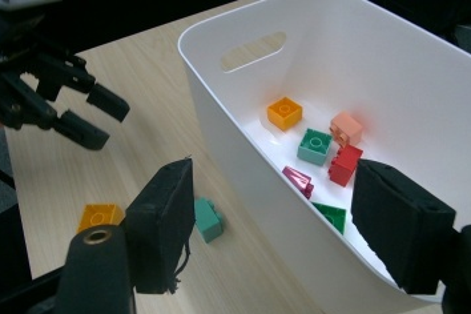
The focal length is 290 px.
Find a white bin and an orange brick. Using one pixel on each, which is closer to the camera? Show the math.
White bin: pixel (394, 80), depth: about 27.7 cm
Orange brick: pixel (284, 112), depth: about 35.4 cm
Depths: 27.7 < 35.4
Closer to the camera: white bin
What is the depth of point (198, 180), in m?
0.33
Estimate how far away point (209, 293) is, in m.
0.26
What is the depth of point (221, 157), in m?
0.28
